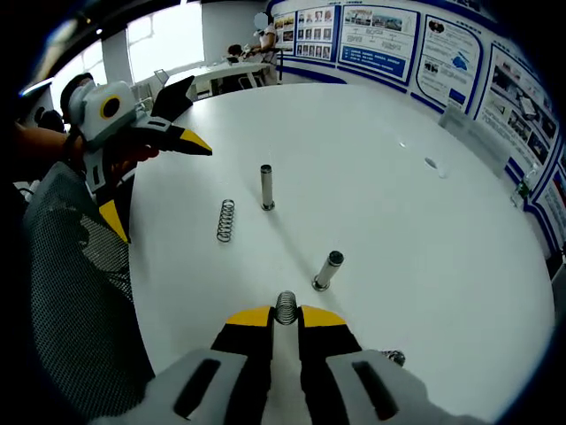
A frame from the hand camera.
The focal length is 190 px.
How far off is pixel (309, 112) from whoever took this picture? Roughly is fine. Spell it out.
Forty-four centimetres
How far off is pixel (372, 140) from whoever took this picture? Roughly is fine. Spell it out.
Thirty-six centimetres
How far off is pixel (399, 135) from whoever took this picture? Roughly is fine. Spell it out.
Forty-one centimetres
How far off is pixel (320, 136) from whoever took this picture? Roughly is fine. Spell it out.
Thirty-five centimetres
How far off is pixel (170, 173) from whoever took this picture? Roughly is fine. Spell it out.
Twenty-seven centimetres
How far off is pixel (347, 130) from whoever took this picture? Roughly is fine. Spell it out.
Thirty-eight centimetres
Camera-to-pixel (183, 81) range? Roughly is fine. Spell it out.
Forty-one centimetres
